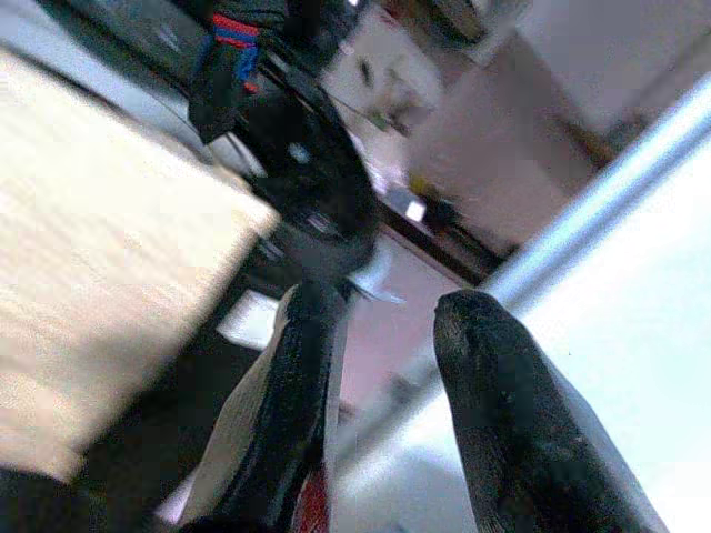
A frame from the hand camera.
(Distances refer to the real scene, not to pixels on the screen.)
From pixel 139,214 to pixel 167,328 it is 0.088m.
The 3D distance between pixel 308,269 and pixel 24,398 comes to 0.224m.
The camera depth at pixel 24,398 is 0.326m.
